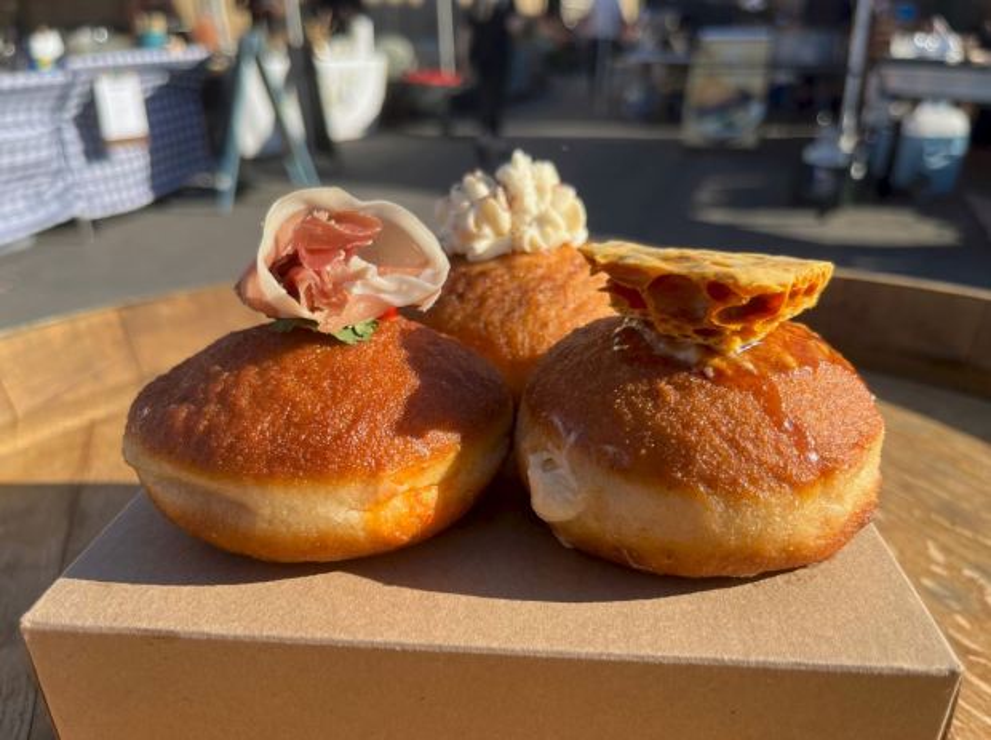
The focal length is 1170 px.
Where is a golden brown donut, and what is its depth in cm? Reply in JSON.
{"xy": [318, 440], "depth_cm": 26.7}
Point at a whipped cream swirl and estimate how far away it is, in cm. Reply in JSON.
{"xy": [510, 211], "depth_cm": 37.7}
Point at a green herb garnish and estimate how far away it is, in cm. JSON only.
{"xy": [339, 334], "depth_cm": 28.6}
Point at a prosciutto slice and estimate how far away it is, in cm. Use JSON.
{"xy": [341, 261], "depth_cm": 29.0}
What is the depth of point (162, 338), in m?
0.475
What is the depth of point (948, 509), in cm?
36.7
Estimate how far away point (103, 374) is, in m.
0.456
